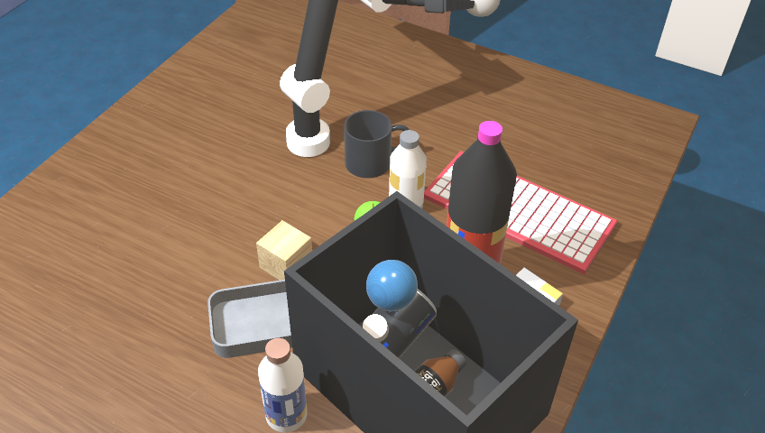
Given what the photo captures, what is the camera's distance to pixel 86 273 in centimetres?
130.5

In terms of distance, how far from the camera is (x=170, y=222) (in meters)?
1.382

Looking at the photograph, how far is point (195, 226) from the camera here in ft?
4.515

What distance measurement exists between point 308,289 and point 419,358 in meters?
0.266

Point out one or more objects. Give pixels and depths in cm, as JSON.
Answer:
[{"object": "bottle", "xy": [483, 192], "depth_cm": 110.9}]

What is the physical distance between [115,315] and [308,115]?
46.3 centimetres

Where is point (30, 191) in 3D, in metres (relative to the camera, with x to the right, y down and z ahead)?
(-0.601, -0.042, 1.425)

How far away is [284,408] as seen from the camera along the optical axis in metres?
1.079

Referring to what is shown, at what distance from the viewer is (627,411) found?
186.3cm

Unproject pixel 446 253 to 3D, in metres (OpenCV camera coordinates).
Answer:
(0.084, 0.050, 1.105)

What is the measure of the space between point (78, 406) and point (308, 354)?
12.84 inches

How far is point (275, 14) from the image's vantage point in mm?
1799

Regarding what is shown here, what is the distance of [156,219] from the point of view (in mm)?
1386

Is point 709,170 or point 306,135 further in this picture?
point 709,170

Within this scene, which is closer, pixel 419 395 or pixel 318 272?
pixel 419 395

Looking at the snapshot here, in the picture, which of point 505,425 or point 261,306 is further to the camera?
point 261,306

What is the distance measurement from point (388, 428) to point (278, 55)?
2.969 feet

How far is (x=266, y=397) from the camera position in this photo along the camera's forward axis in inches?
42.18
